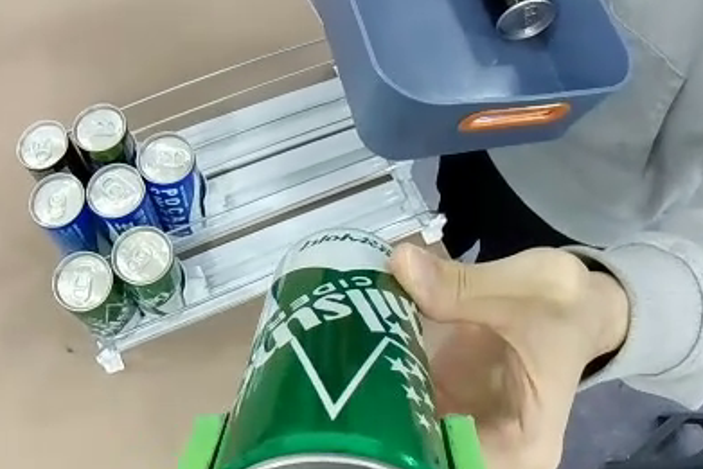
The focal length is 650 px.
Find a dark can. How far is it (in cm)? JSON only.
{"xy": [520, 4], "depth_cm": 44.9}
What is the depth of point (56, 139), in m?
0.563
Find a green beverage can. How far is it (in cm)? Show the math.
Pixel: (88, 290)
Endpoints: (75, 315), (113, 276)
Size in the image = √((113 - 75)² + (315 - 276)²) = 54 px
True size ≈ 4.5 cm
Distance = focal length · true size / size in the image = 650 · 4.5 / 54 = 54.2 cm
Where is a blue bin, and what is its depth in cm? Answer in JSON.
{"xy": [412, 2], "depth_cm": 49.6}
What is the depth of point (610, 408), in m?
1.552
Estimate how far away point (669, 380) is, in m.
0.324
